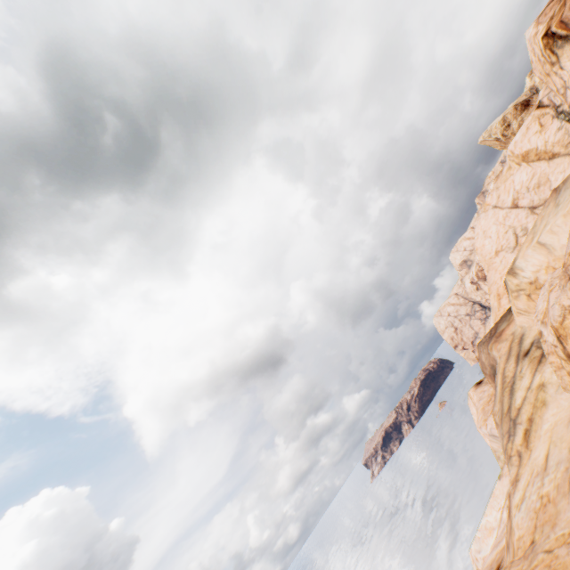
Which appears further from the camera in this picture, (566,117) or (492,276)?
(492,276)

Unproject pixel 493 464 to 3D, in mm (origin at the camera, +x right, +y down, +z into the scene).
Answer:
(46854, 40261, 63938)

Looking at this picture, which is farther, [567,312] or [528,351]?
[528,351]

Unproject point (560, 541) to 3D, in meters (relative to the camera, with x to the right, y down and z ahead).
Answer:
(4.65, 4.32, 4.81)

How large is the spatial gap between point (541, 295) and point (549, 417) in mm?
3807

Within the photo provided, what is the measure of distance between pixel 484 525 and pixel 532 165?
73.1 ft

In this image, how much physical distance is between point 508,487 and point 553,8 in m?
22.2

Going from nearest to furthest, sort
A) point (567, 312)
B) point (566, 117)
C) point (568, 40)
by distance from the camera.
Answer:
1. point (567, 312)
2. point (568, 40)
3. point (566, 117)

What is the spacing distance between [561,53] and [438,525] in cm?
9304

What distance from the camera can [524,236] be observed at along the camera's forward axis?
19766 mm

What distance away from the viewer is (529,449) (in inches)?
336

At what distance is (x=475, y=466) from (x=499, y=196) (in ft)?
257

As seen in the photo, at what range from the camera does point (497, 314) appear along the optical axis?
20.9 metres

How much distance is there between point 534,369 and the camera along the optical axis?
9.87 meters

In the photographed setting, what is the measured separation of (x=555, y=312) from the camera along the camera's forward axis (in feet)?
24.8

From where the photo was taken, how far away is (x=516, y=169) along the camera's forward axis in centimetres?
2053

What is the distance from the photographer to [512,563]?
19.3ft

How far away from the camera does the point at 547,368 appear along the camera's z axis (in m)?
9.27

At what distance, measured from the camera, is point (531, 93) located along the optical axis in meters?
77.1

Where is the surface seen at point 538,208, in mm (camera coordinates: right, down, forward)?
(16614, -4993, 18688)

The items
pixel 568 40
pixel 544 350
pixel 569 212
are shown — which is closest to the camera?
pixel 569 212

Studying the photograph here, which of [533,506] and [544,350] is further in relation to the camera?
[544,350]

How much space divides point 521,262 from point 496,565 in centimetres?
968
